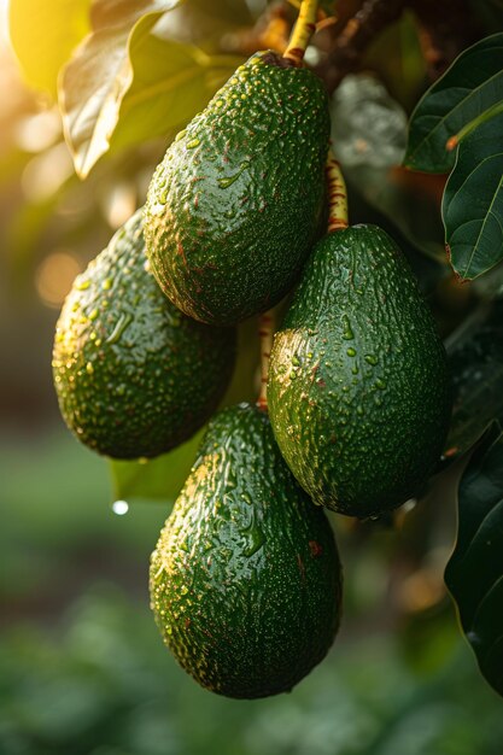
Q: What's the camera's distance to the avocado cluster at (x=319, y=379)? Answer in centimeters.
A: Approximately 49.1 centimeters.
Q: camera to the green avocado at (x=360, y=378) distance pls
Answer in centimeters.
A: It's about 48.8 centimeters away.
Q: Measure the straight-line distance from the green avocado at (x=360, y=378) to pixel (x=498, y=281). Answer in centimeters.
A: They're about 13.9 centimeters apart.
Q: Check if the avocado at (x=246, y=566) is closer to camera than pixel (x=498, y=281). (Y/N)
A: Y.
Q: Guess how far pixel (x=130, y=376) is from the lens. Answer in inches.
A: Around 21.8 inches.
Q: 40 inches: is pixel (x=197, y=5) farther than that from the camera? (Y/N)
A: N.
